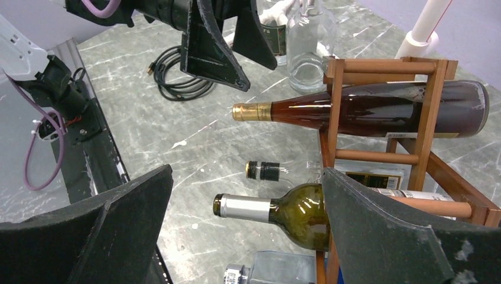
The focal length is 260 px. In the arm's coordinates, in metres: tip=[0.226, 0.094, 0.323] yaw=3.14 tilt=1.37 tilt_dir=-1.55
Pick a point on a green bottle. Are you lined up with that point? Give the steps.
Green bottle: pixel (295, 211)
Going straight down, the gripper lands at: (277, 243)
Error right in the image ≈ 0.030 m
Error up in the image ≈ 0.012 m
Image right, in the arm's axes = (cos(yaw), sin(yaw)) = (cos(3.14), sin(3.14)) = (-1.000, 0.002)
Image up, in the arm's axes = (-sin(yaw), cos(yaw)) = (-0.002, -1.000)
Move = error right × image right + error up × image up = 0.030 × (-1.000, 0.002) + 0.012 × (-0.002, -1.000) = (-0.030, -0.012) m
Target = tip + move = (0.226, 0.094) + (-0.030, -0.012) = (0.196, 0.082) m
Length of the move = √((-0.030)² + (-0.012)²) = 0.032 m
Lined up (within 0.02 m)? 0.032 ≥ 0.02, so no
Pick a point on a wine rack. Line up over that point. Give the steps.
Wine rack: pixel (472, 207)
Going straight down, the gripper lands at: (277, 243)
Error right in the image ≈ 0.171 m
Error up in the image ≈ -0.005 m, after correcting for the viewing angle (in raw pixels, the point is above the landing spot)
Image right, in the arm's axes = (cos(yaw), sin(yaw)) = (cos(3.14), sin(3.14)) = (-1.000, 0.002)
Image up, in the arm's axes = (-sin(yaw), cos(yaw)) = (-0.002, -1.000)
Move = error right × image right + error up × image up = 0.171 × (-1.000, 0.002) + (-0.005) × (-0.002, -1.000) = (-0.171, 0.005) m
Target = tip + move = (0.226, 0.094) + (-0.171, 0.005) = (0.055, 0.099) m
Length of the move = √((-0.171)² + 0.005²) = 0.171 m
Lined up to begin with (within 0.02 m)? 0.171 ≥ 0.02, so no
